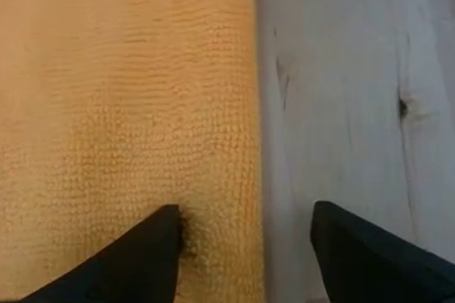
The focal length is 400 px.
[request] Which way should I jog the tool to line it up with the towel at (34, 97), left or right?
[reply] left
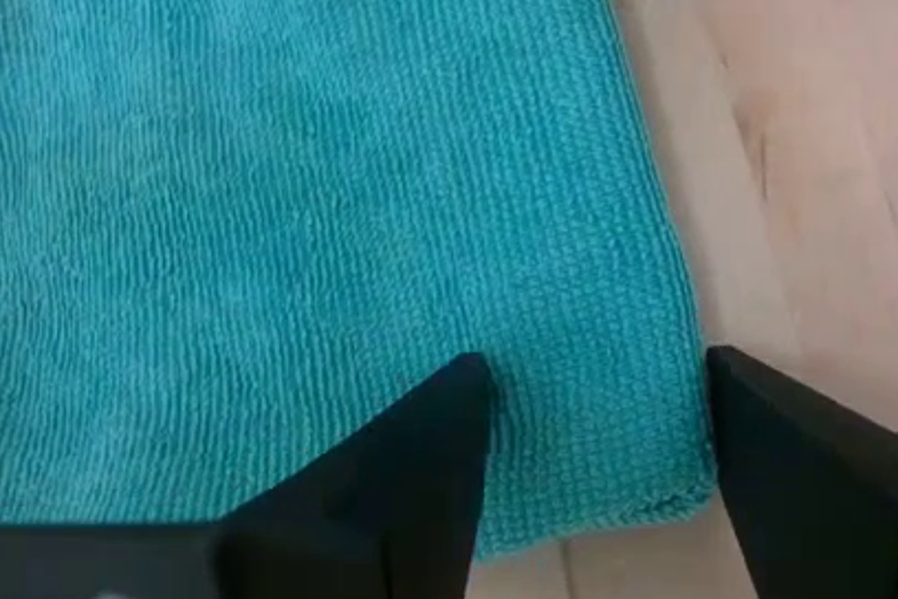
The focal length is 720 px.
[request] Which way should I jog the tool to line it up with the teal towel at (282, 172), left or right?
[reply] left
